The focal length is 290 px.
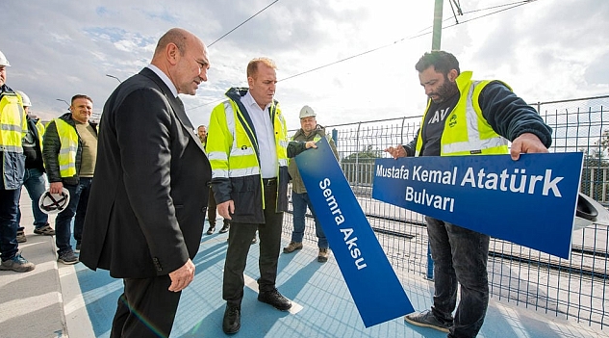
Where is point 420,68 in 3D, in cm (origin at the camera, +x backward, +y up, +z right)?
(-198, 69, 80)

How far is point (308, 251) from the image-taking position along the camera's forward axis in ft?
13.6

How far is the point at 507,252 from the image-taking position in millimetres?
4645

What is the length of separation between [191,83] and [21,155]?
2.96 metres

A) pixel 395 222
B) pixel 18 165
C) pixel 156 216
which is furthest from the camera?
pixel 395 222

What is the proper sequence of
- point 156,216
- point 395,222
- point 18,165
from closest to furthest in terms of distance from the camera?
point 156,216 → point 18,165 → point 395,222

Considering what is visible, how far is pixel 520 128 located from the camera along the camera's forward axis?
126cm

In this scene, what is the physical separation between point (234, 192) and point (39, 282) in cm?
224

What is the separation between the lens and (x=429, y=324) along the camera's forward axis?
2.29 metres

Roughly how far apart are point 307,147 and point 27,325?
95.5 inches

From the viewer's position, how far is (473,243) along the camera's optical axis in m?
1.73

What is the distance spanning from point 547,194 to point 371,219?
230 inches

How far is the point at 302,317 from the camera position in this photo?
244cm

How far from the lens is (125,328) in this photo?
4.19 ft

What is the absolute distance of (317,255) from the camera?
12.9 feet

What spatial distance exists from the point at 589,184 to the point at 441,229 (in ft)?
5.93

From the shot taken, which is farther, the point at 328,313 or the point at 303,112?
the point at 303,112

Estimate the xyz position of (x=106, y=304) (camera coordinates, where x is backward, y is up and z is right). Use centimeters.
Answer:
(-254, -121, -176)

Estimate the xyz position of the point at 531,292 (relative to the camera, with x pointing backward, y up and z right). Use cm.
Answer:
(-305, -129, 238)

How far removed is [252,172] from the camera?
2227 millimetres

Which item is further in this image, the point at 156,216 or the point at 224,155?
the point at 224,155

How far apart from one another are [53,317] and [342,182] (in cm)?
243
